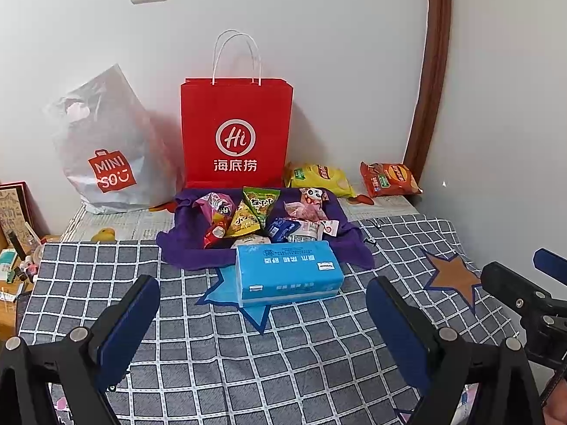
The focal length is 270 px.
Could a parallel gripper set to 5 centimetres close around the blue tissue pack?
no
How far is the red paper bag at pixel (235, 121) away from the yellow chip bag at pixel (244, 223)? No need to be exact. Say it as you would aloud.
twenty-two centimetres
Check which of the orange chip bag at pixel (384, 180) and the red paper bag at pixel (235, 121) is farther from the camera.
the orange chip bag
